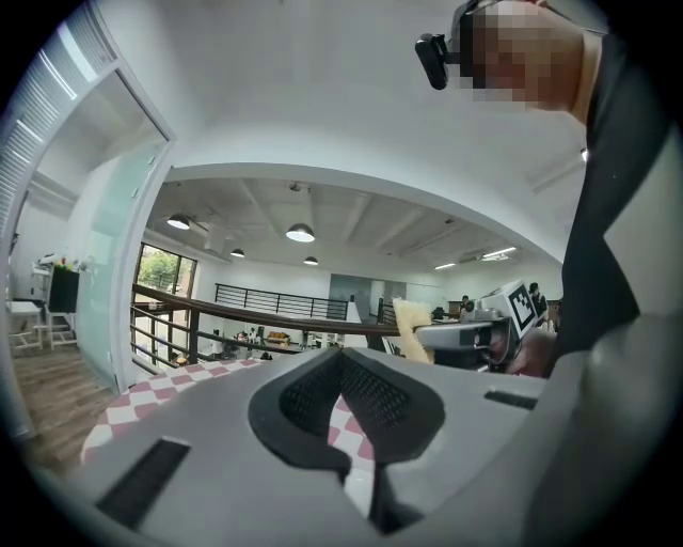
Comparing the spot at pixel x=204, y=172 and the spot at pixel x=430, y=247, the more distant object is the spot at pixel x=430, y=247.
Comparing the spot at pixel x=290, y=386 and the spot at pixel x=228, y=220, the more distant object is the spot at pixel x=228, y=220.
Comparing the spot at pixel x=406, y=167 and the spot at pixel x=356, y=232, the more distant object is the spot at pixel x=356, y=232.
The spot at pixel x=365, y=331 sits three feet from the camera.
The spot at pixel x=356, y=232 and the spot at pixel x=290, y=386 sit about sixteen feet from each other.
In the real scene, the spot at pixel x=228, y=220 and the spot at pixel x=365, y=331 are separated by seventeen feet, point to point.
